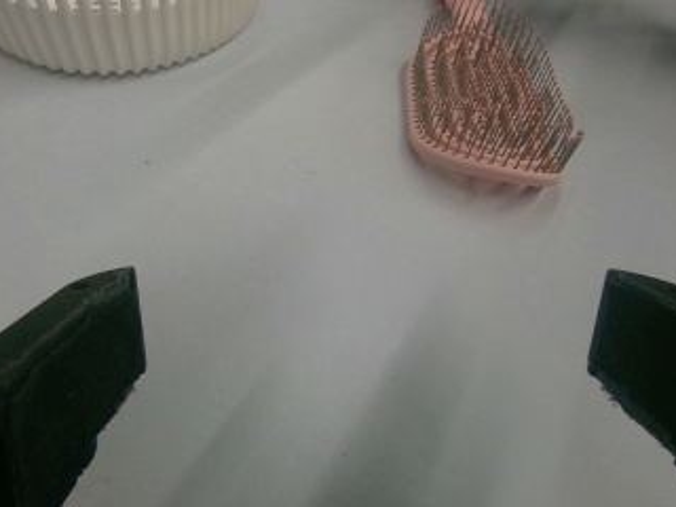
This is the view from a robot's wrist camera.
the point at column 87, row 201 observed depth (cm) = 17
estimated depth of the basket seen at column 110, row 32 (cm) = 19
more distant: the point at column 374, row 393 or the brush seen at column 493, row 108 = brush seen at column 493, row 108
